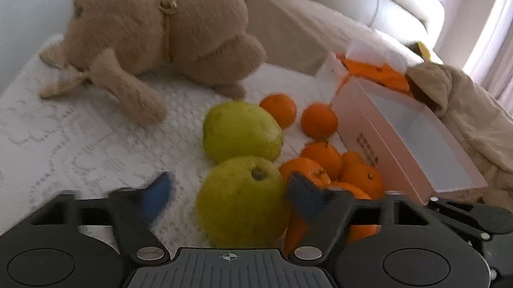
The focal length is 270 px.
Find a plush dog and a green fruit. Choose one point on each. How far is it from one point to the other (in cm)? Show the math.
Plush dog: at (129, 28), depth ~ 21.5 cm
Green fruit: at (237, 128), depth ~ 19.8 cm
Difference across the image ~ 12.6 cm
Depth difference = 21.5 - 19.8 = 1.7 cm
Distance = sqrt(difference across the image**2 + depth difference**2) = sqrt(12.6**2 + 1.7**2) = 12.7 cm
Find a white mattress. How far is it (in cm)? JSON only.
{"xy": [34, 149], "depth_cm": 16.4}
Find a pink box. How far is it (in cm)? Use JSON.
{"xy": [395, 152], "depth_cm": 23.1}
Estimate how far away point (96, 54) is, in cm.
21.1
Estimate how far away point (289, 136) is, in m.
0.289
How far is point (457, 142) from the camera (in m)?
0.299
